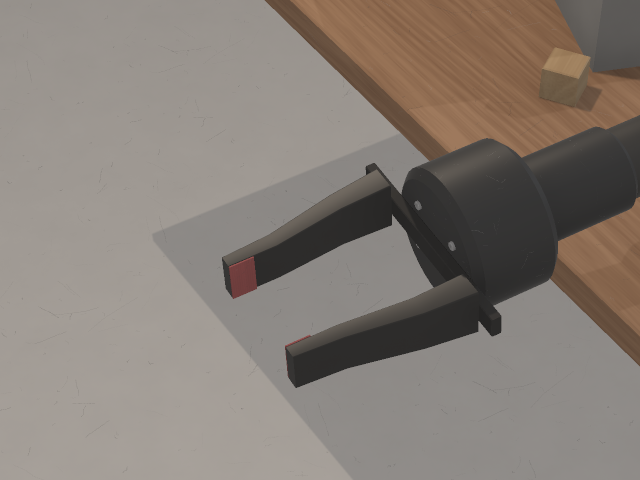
the block at (564, 77) distance from viewpoint (meters): 1.55
the block at (564, 77) distance from the surface at (538, 262) (meters): 0.56
the surface at (538, 262) camera range (meters): 1.01
the surface at (577, 93) distance to camera (meters): 1.55
